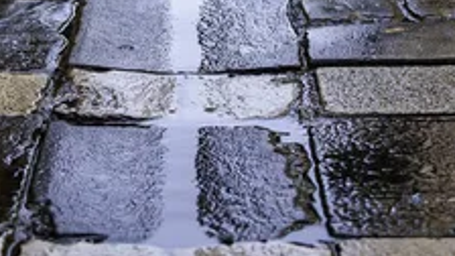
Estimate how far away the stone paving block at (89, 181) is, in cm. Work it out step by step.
Edges: (33, 181), (164, 181)
Actual span ≈ 29.0 cm
Span in the image = 164 - 33 = 131 px
Focal length ≈ 1220 px
Depth = focal length · actual span / span in the image = 1220 · 29.0 / 131 = 270.1 cm
